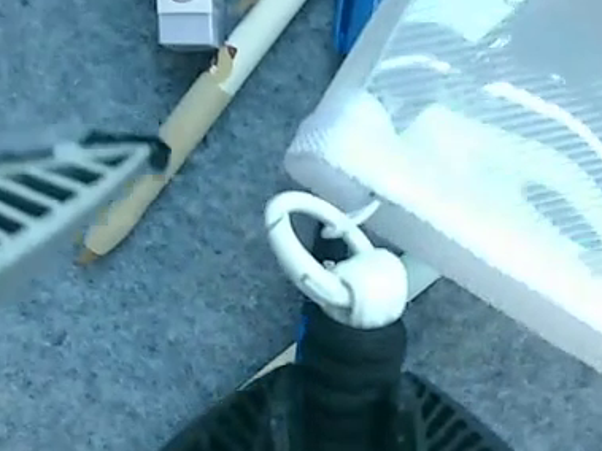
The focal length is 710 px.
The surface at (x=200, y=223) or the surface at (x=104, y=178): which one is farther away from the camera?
The surface at (x=200, y=223) is farther.
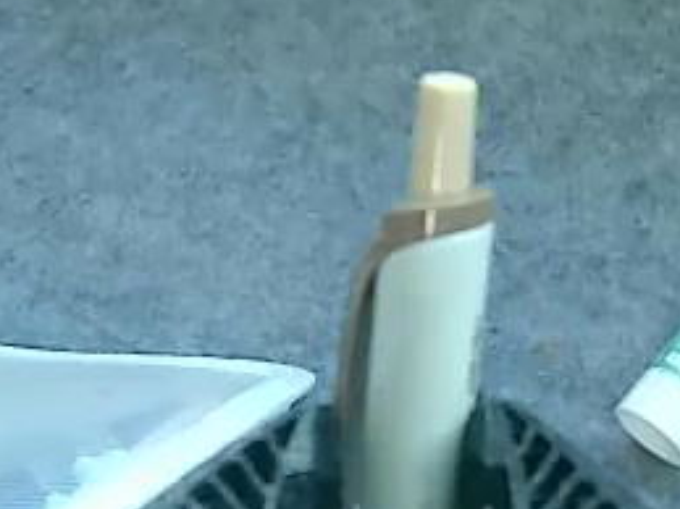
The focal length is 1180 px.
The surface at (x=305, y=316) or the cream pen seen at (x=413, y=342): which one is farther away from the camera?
The surface at (x=305, y=316) is farther.
